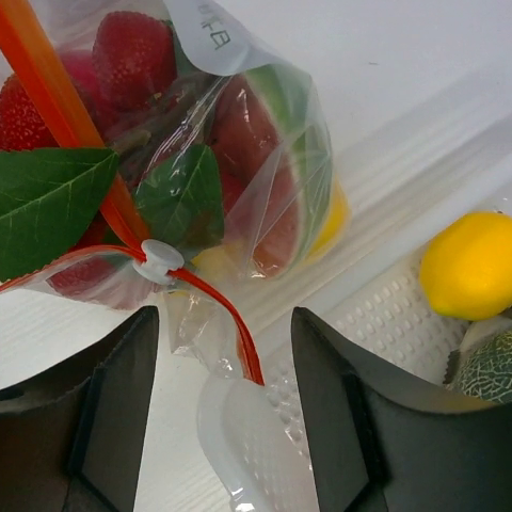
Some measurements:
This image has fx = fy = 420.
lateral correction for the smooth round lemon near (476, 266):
right
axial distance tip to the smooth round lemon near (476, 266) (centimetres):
9.4
